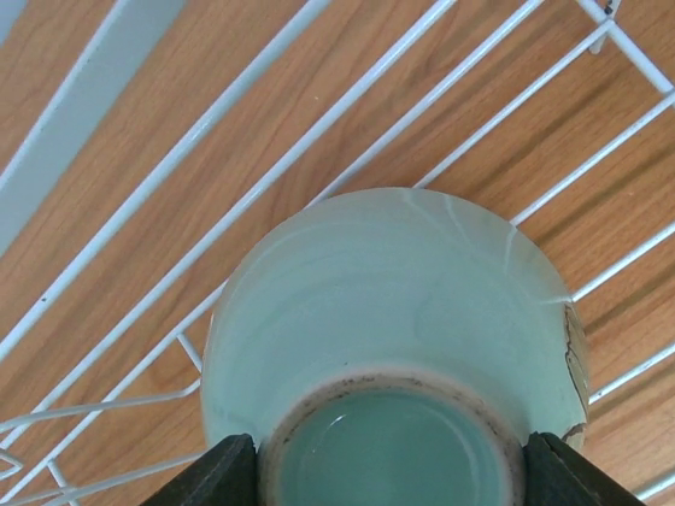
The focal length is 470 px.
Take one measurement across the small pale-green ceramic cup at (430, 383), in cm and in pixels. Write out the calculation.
True size ≈ 9.1 cm
Edge pixels: (203, 383), (585, 383)
Apparent size = 585 - 203 = 382 px
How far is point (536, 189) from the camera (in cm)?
17.1
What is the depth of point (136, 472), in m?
0.242
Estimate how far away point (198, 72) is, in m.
0.217
